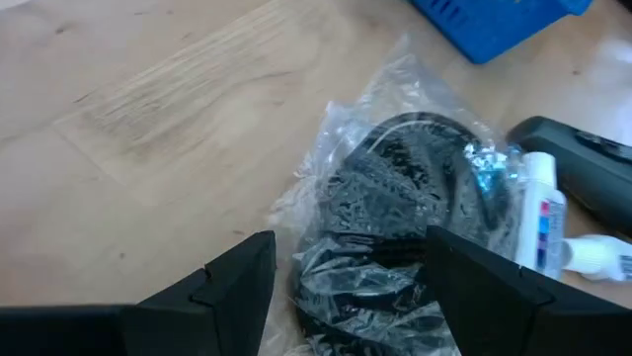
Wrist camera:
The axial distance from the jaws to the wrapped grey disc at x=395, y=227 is 1.9cm.
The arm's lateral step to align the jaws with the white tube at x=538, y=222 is 9.7cm to the right.
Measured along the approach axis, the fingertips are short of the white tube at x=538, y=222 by 4.2cm.
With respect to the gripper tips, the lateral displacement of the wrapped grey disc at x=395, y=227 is 2.1cm to the right.
